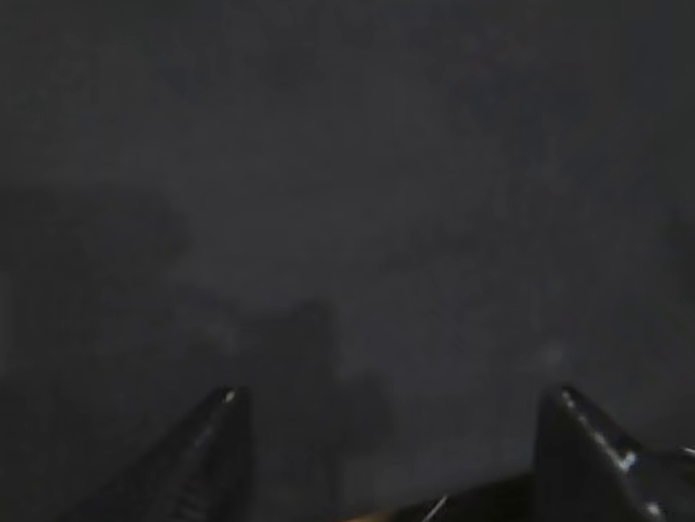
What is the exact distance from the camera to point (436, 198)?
10.32 inches

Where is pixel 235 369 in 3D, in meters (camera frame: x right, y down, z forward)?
(-0.038, 0.037, 0.245)

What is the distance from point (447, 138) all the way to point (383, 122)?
25mm

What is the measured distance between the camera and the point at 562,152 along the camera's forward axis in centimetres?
26.8

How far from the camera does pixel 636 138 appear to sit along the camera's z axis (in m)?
0.27

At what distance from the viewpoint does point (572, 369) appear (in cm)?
25.4

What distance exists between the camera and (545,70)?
276 millimetres

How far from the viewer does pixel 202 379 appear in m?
0.24

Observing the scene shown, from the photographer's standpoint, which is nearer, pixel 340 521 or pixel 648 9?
pixel 340 521

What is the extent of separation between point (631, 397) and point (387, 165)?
0.404 feet

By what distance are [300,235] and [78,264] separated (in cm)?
7.7

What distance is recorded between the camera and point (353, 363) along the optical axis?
24.7 centimetres

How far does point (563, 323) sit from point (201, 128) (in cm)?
15.2

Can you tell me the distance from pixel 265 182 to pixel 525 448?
5.25 inches

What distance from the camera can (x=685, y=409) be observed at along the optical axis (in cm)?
25.4

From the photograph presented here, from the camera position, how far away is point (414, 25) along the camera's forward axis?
27.9 centimetres

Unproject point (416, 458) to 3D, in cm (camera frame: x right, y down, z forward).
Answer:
(2.4, 6.8, 24.4)

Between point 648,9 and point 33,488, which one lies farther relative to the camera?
point 648,9

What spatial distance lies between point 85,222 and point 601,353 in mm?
191

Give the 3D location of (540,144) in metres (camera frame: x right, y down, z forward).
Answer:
(0.075, -0.045, 0.269)
